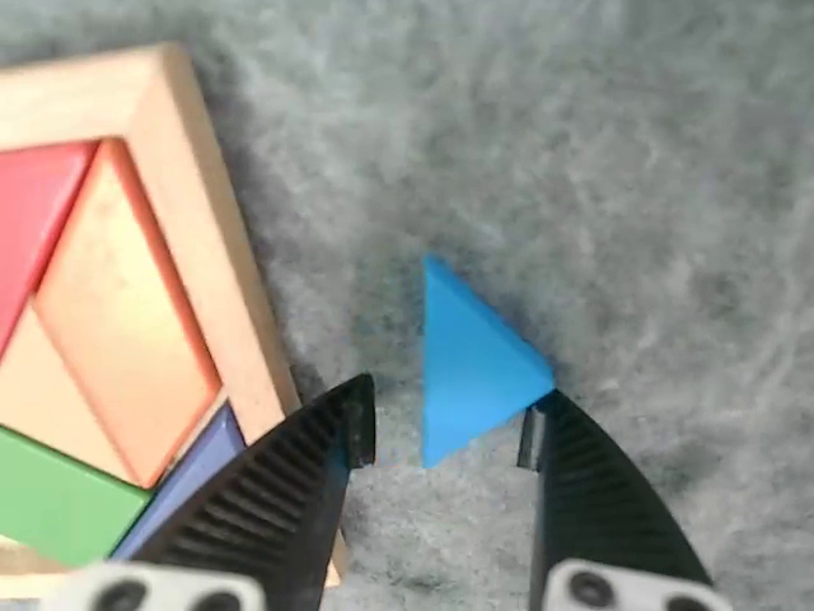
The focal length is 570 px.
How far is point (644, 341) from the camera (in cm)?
11.3
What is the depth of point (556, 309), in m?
0.110
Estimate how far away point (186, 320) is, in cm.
10.7
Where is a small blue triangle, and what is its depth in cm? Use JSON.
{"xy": [473, 363], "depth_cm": 11.1}
